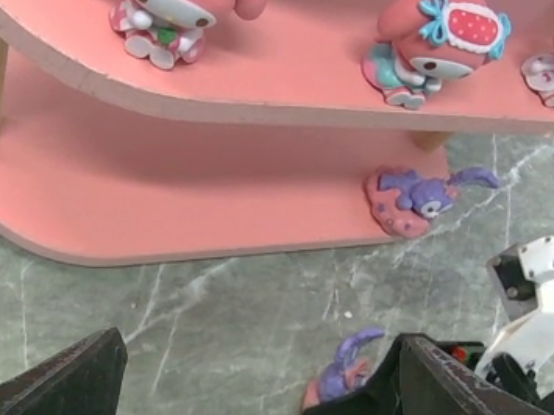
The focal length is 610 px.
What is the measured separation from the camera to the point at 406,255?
0.518m

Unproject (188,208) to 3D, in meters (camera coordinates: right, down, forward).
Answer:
(-0.059, 0.001, 0.411)

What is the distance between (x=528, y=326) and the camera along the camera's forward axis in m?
0.306

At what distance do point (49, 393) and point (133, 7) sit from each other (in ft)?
0.521

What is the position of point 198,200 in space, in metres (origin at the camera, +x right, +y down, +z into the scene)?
(-0.053, -0.004, 0.417)

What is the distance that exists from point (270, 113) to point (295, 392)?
0.228m

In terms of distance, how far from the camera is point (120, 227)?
38.3 cm

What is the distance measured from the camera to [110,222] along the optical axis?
15.03 inches

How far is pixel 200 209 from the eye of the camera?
0.415 m

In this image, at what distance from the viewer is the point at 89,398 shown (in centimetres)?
12.3

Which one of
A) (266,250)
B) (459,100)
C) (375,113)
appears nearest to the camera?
(375,113)

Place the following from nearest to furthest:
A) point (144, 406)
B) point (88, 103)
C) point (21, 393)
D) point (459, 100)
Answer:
point (21, 393), point (459, 100), point (144, 406), point (88, 103)

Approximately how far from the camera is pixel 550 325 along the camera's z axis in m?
0.306

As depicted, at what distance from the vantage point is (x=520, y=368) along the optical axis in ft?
1.066

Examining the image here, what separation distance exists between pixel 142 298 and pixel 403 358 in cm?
28.4

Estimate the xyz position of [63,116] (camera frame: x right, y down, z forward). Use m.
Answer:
(-0.137, -0.058, 0.400)

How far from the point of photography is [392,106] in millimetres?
289

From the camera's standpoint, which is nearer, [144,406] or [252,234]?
[144,406]

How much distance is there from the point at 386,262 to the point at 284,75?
27.5 cm

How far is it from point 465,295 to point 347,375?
0.173 m

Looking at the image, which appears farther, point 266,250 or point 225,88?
point 266,250

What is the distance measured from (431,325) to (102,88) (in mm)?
356

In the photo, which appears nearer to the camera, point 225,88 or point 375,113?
point 225,88
